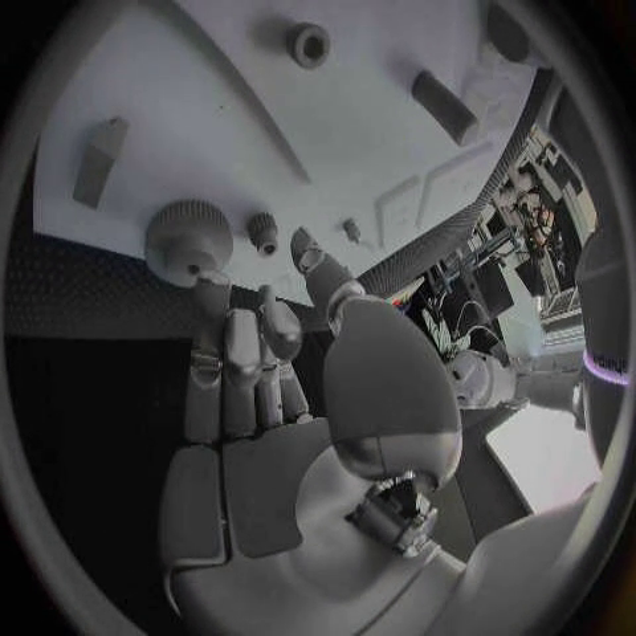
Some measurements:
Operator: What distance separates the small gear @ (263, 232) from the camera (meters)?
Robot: Its depth is about 0.115 meters.
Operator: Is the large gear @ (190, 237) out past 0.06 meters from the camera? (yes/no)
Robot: Yes
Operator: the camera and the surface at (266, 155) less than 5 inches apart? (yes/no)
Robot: Yes
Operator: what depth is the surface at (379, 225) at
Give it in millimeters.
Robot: Estimated at 197 millimeters.
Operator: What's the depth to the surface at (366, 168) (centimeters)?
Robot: Estimated at 11.5 centimeters.
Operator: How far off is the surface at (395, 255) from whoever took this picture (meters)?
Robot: That's 0.331 meters.
